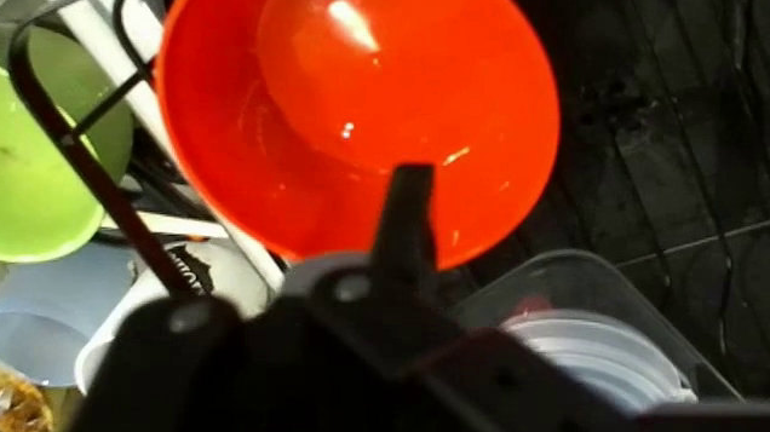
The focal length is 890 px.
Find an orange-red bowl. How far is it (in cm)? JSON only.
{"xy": [354, 63], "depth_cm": 34.8}
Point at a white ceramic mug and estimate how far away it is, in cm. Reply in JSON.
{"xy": [213, 263], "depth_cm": 61.4}
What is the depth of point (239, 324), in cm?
10.7
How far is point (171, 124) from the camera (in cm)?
31.3
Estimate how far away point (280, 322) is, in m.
0.115
